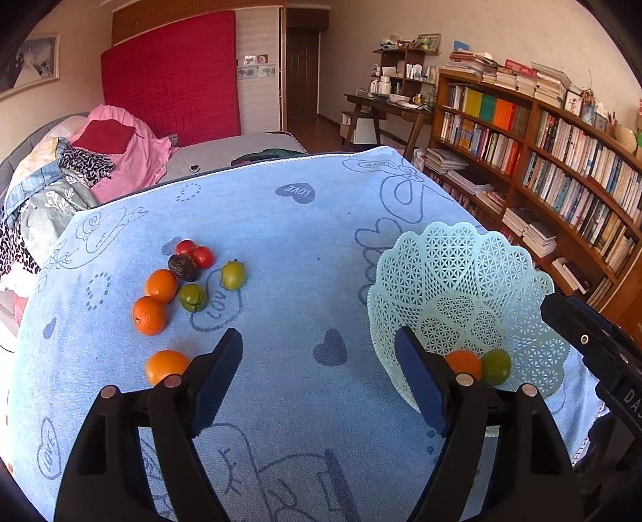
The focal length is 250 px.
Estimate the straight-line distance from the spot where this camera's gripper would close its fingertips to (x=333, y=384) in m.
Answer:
0.089

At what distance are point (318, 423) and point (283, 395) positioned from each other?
0.037 metres

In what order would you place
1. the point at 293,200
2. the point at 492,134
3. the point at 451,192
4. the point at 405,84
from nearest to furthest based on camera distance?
the point at 293,200
the point at 492,134
the point at 451,192
the point at 405,84

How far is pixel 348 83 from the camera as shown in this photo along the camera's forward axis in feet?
9.943

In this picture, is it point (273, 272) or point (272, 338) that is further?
point (273, 272)

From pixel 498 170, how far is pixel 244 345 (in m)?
1.568

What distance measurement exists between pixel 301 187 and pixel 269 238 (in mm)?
144

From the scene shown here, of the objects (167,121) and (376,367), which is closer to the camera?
(376,367)

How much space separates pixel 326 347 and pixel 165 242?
0.262 m

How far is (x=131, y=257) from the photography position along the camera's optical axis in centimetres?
27.5

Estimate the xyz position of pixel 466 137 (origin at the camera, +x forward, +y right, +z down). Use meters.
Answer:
(1.298, 1.010, -0.874)

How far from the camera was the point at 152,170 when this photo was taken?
1.308 meters

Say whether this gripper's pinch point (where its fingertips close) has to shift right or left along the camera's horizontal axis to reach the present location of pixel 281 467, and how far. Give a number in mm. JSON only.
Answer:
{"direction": "left", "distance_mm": 27}

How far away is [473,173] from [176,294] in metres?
1.928

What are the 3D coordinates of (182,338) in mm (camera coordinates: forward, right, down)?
(209, -133, 72)

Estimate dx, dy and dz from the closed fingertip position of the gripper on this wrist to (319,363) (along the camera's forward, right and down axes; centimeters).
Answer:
(7.3, 0.1, 5.0)

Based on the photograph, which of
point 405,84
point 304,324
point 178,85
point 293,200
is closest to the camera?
point 304,324

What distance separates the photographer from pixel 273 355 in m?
0.207

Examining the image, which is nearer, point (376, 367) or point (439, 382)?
point (439, 382)

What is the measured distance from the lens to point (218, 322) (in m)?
0.226

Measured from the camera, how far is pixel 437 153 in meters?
1.505

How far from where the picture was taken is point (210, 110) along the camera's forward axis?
228.3 centimetres

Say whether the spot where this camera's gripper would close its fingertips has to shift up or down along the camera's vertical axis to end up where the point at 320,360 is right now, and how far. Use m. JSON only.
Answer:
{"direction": "down", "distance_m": 0.049}

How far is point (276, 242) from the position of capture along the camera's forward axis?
310 mm

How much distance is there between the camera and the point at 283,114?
292.9 cm

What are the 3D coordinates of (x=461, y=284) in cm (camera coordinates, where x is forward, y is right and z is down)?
(24.6, 16.2, 2.1)

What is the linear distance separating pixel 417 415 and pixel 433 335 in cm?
8.1
